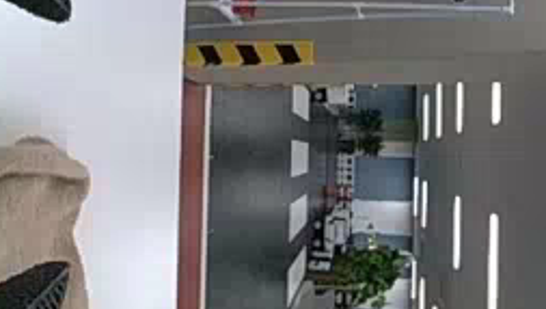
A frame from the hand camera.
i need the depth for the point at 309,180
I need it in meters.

The camera is 8.822 m from the point at 309,180.

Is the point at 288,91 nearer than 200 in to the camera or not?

no

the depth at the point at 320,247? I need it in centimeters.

Its depth is about 970.9 cm.

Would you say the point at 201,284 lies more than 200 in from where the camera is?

no

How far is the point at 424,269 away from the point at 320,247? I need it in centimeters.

Estimated: 349.6 cm.

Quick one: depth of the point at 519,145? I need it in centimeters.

It's about 529.5 cm away.

